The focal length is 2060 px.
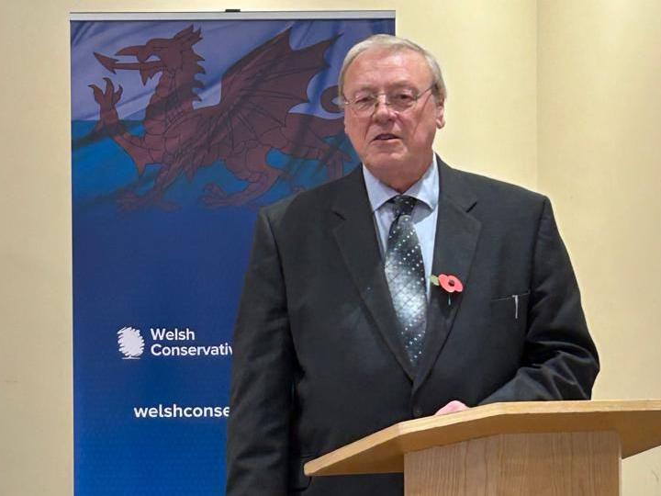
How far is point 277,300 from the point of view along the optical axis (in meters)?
4.36

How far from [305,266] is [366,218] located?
6.7 inches

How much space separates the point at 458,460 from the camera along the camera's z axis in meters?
3.02

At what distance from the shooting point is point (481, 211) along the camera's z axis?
4.39 metres

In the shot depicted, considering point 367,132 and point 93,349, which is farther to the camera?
point 93,349

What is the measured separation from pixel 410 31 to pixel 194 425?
2.44 meters

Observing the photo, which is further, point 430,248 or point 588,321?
point 588,321

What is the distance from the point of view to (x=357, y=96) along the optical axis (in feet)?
14.6

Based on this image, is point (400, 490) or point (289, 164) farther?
point (289, 164)

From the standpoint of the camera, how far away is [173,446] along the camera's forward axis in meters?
6.77

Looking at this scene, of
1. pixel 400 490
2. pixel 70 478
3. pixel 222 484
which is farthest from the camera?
pixel 70 478

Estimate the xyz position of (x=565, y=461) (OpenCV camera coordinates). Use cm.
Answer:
(35, 32, 305)

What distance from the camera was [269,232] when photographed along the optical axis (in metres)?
4.48

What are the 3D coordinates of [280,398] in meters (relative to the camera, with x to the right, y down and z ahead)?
(-0.10, 0.31, 4.30)

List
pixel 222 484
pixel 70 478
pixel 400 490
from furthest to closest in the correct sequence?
pixel 70 478 → pixel 222 484 → pixel 400 490

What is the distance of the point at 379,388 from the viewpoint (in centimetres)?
408

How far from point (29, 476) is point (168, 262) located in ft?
6.11

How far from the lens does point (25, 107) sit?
8319mm

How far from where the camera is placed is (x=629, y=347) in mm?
6687

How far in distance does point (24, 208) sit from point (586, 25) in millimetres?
2404

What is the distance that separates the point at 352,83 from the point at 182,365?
8.21ft

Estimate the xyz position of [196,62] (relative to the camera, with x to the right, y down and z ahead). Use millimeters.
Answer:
(-453, -623, 6924)

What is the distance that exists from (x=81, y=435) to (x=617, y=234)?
6.21 feet
